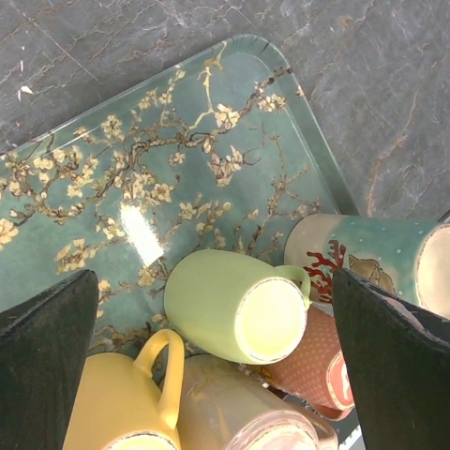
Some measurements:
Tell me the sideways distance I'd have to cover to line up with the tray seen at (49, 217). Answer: Centering the tool tip on the tray seen at (49, 217) calls for a sideways translation of 123 mm to the left.
